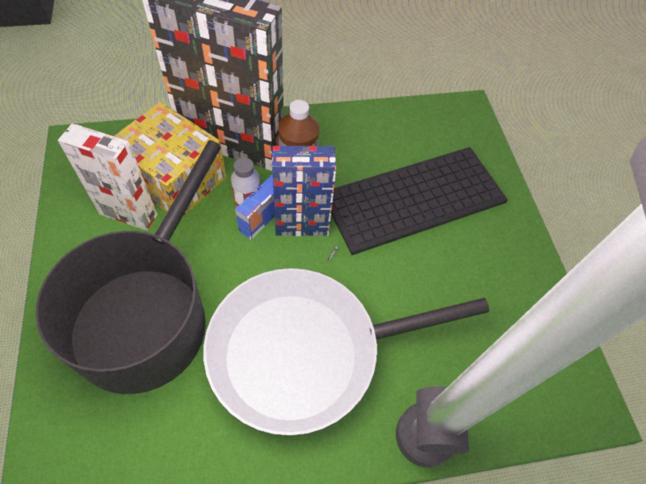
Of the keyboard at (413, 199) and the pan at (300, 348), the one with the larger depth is the keyboard.
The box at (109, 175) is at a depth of 29.6 inches.
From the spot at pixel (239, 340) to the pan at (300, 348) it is 3.6 inches.
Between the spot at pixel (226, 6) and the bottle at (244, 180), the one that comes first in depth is the spot at pixel (226, 6).
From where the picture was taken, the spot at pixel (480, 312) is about 29.3 inches away.
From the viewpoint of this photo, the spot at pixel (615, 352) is 57.4 inches away.
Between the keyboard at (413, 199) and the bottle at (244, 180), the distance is 11.6 inches.
